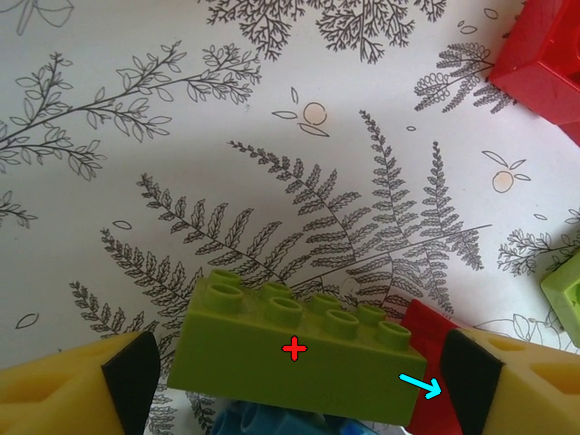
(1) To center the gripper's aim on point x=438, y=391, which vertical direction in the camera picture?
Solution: down
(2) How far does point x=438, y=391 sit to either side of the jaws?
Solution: 4.1 centimeters right
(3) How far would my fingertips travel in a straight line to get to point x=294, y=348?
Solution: 0.8 centimeters
